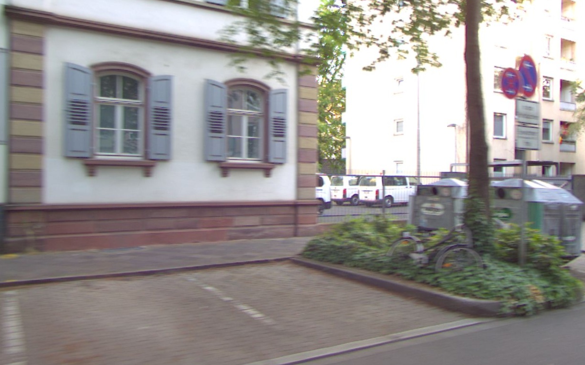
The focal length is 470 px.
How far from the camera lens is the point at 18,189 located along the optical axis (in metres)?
8.67

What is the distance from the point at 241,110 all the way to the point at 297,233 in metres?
3.31

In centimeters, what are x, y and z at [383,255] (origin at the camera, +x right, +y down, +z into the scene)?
(145, 113, 770)

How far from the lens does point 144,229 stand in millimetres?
10041

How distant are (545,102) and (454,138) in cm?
908

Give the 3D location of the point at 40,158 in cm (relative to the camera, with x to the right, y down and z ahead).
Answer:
(-493, -45, 894)

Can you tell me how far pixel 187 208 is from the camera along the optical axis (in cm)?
1065

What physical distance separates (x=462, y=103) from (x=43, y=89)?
7599mm

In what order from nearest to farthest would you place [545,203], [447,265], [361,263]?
1. [447,265]
2. [361,263]
3. [545,203]

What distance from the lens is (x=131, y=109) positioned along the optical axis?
1061 cm

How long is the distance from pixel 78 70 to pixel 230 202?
431 cm

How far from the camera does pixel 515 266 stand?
665cm

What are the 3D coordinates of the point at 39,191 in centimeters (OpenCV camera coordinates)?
(-492, 18, 888)

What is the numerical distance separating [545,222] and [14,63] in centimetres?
1022

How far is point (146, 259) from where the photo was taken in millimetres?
8333

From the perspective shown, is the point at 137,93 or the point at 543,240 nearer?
the point at 543,240

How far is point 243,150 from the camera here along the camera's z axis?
1207 cm

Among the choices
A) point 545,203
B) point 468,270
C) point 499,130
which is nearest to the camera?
point 468,270

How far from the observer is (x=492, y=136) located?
3041cm

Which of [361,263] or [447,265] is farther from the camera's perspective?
[361,263]

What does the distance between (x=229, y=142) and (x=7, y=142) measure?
5090 millimetres

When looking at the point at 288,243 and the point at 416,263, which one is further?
the point at 288,243

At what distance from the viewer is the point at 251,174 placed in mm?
11530
